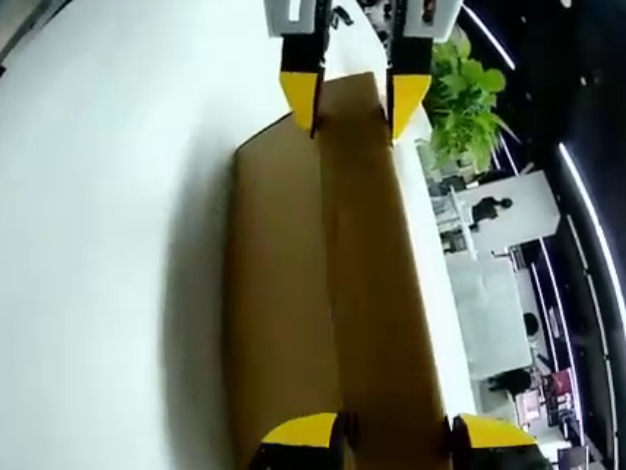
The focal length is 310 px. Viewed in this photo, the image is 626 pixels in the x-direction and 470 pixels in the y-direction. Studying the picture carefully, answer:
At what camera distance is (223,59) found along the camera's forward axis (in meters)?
0.275

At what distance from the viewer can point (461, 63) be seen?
0.587 metres

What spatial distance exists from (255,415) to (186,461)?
0.052 m

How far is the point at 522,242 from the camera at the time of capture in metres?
3.954

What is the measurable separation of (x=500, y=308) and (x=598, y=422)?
187.95 inches

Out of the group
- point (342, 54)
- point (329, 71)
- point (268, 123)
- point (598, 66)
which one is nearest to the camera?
point (268, 123)

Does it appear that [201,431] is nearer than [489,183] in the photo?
Yes

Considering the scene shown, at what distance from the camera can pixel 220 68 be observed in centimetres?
26.8

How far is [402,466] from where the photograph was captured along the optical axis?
8.7 cm

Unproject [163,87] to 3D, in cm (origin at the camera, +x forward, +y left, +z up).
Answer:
(20.2, 12.3, 11.7)

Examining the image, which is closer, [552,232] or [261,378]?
[261,378]

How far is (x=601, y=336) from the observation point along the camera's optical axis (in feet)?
9.047

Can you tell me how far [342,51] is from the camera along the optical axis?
2.299 feet

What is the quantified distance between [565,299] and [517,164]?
231.7cm

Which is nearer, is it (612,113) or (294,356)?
(294,356)

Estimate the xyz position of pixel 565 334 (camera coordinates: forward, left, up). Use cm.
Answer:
(334.0, -378.8, -144.3)

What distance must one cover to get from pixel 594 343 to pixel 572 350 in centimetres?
40.8

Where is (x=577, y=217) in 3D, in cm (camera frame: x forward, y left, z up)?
(319.6, -367.1, 40.3)

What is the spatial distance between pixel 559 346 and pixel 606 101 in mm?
3693

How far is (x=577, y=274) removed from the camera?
3.343m

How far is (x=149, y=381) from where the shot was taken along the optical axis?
0.134m

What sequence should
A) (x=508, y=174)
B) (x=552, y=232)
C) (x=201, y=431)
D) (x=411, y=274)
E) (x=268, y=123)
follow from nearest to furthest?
(x=411, y=274)
(x=201, y=431)
(x=268, y=123)
(x=552, y=232)
(x=508, y=174)

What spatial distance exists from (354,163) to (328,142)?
2.5cm
